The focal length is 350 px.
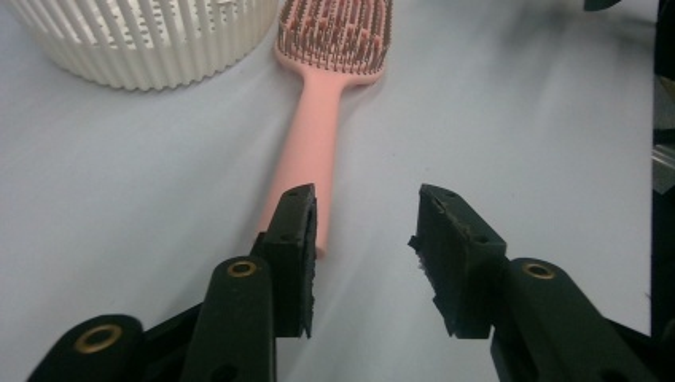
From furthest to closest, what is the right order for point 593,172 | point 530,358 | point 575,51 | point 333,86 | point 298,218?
point 575,51, point 593,172, point 333,86, point 298,218, point 530,358

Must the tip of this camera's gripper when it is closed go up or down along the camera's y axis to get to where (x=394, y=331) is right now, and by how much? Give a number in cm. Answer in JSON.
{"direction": "down", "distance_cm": 5.5}

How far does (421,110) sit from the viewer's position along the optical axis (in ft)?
0.729

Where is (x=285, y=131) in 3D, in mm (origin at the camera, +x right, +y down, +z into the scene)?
(-29, -34, 197)

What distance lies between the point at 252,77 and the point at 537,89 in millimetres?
203

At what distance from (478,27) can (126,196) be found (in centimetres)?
27.9

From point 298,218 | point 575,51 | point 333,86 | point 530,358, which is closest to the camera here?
point 530,358

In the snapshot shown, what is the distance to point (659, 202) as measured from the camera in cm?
24.2

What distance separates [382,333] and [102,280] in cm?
12.1

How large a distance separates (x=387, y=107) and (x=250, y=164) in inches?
3.71

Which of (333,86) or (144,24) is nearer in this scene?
(144,24)

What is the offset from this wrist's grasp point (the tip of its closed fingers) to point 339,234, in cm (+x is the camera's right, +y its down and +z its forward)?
(-0.8, 1.4, 5.8)

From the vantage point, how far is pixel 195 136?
0.185 m

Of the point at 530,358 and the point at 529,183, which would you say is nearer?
the point at 530,358

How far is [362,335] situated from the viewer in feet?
0.493

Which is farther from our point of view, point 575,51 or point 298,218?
point 575,51

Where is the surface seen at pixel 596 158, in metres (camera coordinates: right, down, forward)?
(0.171, -0.022, 0.226)

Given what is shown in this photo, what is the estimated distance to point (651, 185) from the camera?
223mm

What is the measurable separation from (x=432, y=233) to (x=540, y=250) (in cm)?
12.6

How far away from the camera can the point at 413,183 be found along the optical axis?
0.635 ft

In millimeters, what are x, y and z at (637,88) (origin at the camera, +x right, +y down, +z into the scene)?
(237, -81, 271)

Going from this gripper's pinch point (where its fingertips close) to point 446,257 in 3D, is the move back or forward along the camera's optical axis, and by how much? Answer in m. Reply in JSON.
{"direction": "back", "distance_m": 0.030}

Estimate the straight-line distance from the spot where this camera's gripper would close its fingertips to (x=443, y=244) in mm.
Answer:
33

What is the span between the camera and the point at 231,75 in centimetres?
21.0

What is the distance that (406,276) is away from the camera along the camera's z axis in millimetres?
166

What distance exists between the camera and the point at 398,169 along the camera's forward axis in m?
0.196

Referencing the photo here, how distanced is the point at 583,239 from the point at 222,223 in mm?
196
